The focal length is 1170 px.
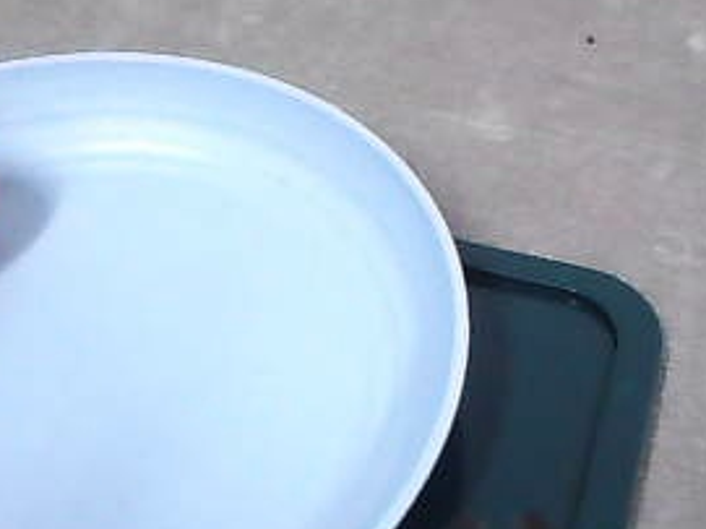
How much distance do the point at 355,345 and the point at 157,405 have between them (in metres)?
0.051

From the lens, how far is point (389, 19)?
41.5 centimetres

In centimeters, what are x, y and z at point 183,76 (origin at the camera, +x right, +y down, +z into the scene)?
(-4.8, -5.4, 34.7)

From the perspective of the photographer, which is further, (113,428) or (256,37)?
(256,37)

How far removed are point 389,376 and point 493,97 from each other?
0.131m

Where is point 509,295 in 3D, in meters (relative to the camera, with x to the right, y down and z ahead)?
(0.044, 0.009, 0.327)

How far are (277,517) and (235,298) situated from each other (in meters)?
0.067

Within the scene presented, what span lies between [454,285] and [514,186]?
8.4cm

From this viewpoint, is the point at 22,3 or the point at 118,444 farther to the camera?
the point at 22,3

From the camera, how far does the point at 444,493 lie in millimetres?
287

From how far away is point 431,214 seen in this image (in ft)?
0.980

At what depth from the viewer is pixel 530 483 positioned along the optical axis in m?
0.287

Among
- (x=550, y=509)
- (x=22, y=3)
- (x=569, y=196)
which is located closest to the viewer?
(x=550, y=509)

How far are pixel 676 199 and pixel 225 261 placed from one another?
0.451 feet

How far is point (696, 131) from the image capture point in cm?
37.4

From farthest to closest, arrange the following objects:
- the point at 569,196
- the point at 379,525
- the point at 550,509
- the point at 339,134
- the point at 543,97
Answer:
the point at 543,97 > the point at 569,196 > the point at 339,134 > the point at 550,509 > the point at 379,525

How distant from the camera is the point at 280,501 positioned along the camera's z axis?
27.9cm

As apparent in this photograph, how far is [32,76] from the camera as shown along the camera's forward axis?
0.349m

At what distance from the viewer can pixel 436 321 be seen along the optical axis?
28.8 cm

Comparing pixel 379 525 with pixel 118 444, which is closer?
pixel 379 525

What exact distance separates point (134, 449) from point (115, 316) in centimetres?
4.2

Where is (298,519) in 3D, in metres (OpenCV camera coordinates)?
(-0.012, 0.059, 0.275)

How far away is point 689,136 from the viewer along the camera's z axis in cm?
37.3
